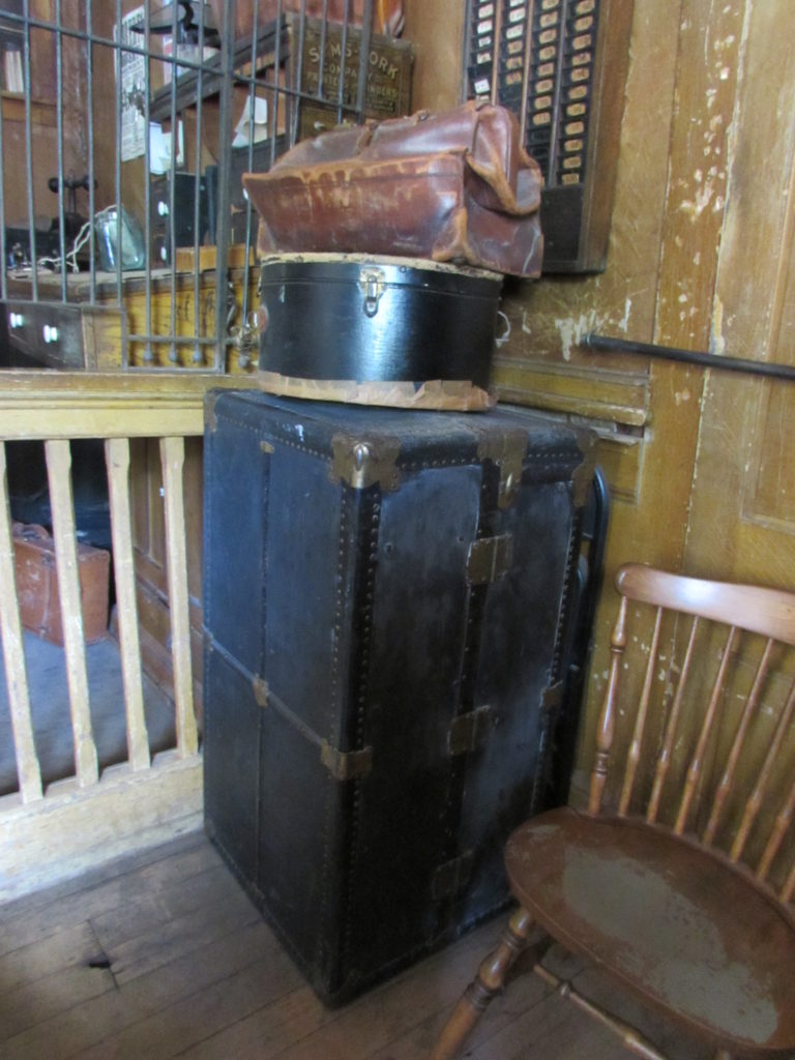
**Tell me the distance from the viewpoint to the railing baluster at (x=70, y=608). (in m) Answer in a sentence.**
The camera is separated from the railing baluster at (x=70, y=608) by 1.98 meters.

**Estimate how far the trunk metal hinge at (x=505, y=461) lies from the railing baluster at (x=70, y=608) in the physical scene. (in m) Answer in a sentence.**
The railing baluster at (x=70, y=608) and the trunk metal hinge at (x=505, y=461) sit about 0.87 meters from each other.

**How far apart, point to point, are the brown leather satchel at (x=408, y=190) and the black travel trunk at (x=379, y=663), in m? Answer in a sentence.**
In the real scene, the brown leather satchel at (x=408, y=190) and the black travel trunk at (x=379, y=663) are separated by 0.69 meters, point to point.

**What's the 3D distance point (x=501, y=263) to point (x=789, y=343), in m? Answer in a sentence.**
The estimated distance from point (x=789, y=343) to point (x=501, y=263) is 0.45 meters.

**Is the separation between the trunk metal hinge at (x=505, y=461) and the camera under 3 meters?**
Yes.

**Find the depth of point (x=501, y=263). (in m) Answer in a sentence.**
The z-distance from the camera to point (x=501, y=263) is 1.71 meters.

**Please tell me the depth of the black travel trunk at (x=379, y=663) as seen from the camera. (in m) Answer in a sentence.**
The z-distance from the camera to the black travel trunk at (x=379, y=663) is 1.59 meters.

